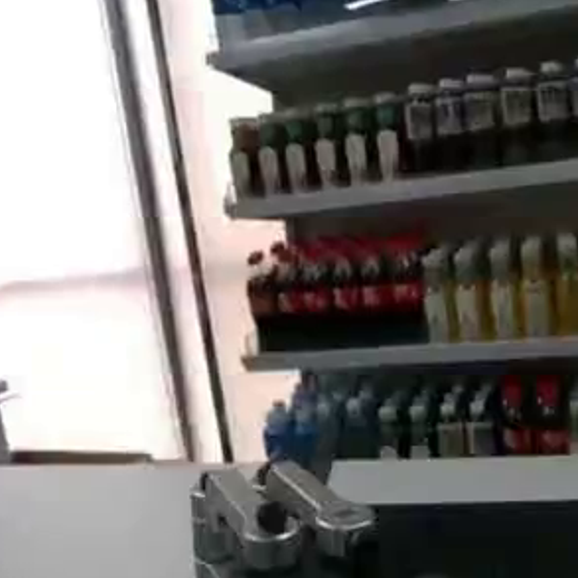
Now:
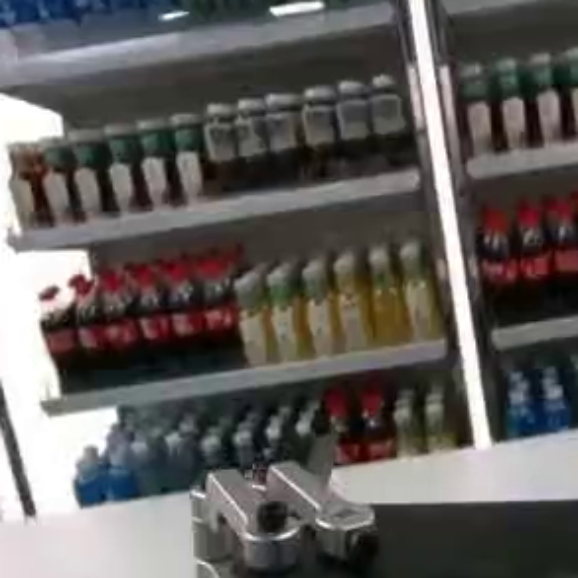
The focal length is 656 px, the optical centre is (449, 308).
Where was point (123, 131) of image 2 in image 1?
[331, 109]
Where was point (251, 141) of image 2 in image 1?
[449, 120]
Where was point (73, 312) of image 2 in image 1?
[274, 277]
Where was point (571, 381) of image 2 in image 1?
out of view
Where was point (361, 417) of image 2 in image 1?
[535, 404]
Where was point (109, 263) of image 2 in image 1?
[306, 234]
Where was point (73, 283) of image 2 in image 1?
[275, 250]
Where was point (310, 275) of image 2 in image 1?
[496, 256]
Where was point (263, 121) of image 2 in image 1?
[462, 101]
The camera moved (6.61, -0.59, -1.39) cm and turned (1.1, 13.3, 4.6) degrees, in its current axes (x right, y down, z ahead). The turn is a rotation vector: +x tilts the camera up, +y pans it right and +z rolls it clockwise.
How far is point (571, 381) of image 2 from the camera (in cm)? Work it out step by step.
Same point in image 1: out of view, so can't triangulate
Estimated depth ≈ 146.4 cm
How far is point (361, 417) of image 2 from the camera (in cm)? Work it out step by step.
Same point in image 1: (535, 404)
Lens distortion: small
With the camera's turn undone = (535, 404) rotated by (-1.1, -13.3, -4.6) degrees = (390, 415)
Parallax in x = 390 - 361 = 29 px
Pixels from centre = 390 - 449 = -59 px
Depth = (focal length * move right - pixels from centre * move ahead) / parallax = (656 * 6.61 - (-59) * (-1.39)) / 29 = (4336.16 - 82.01) / 29 = 4254.15 / 29 = 146.7 cm
